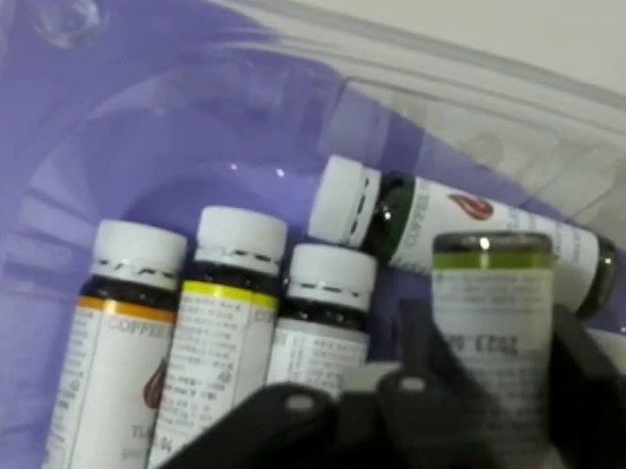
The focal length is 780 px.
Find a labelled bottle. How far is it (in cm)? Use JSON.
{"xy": [125, 307], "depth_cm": 18.2}
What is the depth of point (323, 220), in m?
0.196
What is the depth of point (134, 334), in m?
0.183
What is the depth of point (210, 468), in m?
0.104
